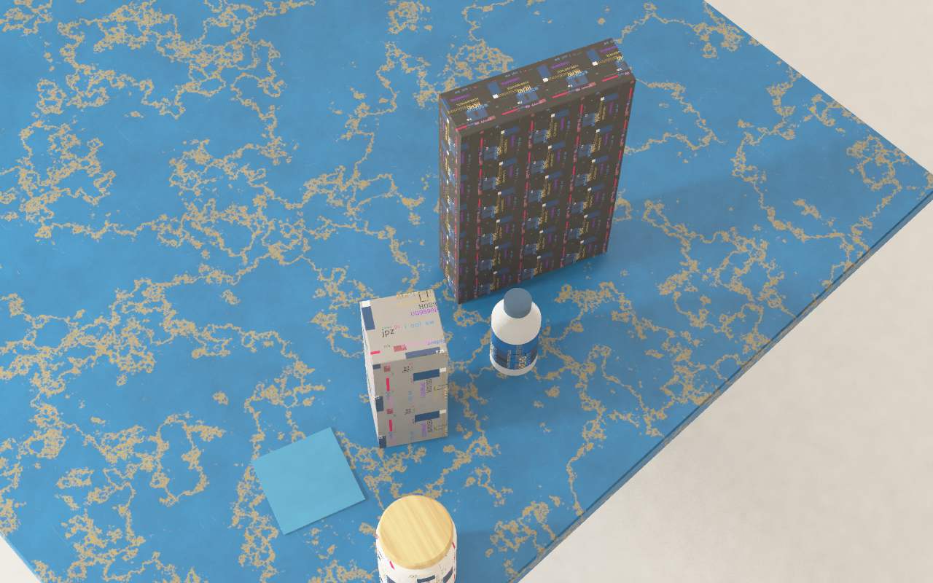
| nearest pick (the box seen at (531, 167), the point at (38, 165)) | box seen at (531, 167) |
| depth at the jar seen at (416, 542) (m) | 1.55 |
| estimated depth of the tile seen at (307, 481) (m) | 1.71 |
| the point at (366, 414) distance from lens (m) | 1.75 |
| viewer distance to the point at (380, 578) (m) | 1.63 |
